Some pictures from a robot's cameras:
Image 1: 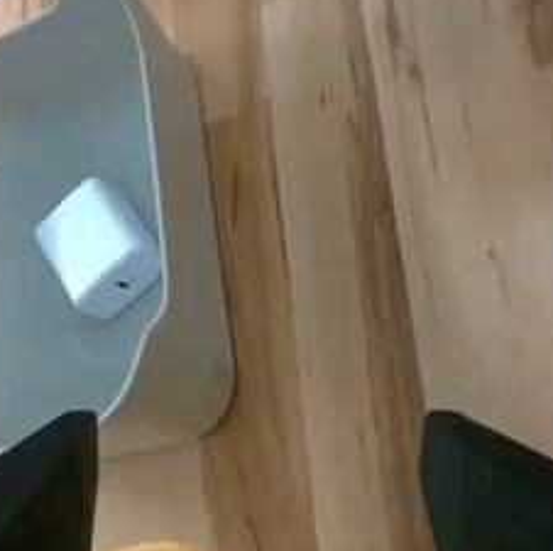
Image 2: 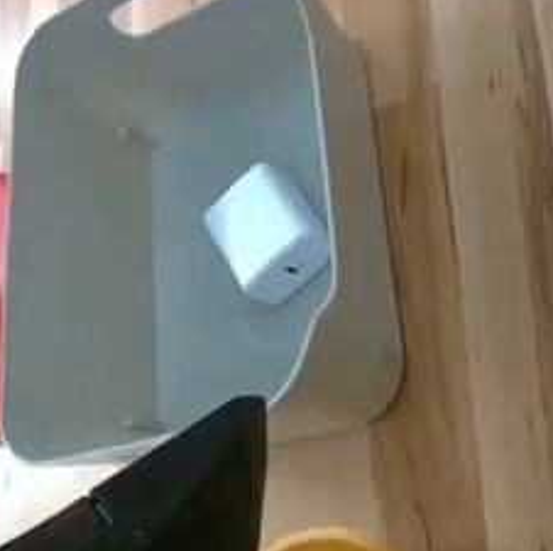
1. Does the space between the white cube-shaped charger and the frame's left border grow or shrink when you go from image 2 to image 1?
shrink
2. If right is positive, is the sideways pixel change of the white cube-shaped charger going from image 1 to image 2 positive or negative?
positive
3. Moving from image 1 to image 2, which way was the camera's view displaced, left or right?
left
